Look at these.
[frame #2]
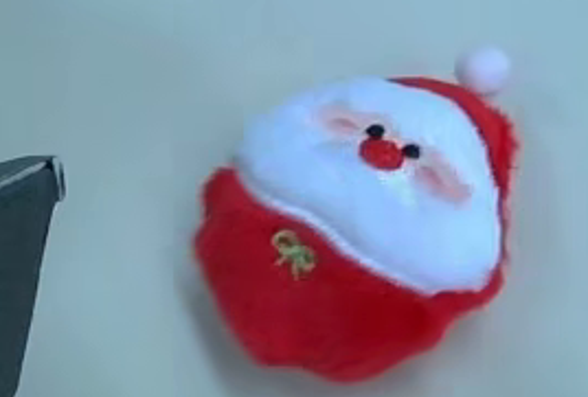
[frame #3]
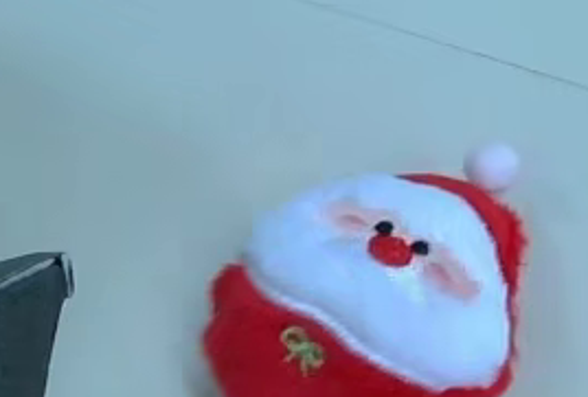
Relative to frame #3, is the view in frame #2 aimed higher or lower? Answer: Lower
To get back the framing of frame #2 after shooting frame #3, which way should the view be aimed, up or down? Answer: Down
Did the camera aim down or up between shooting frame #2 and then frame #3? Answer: Up
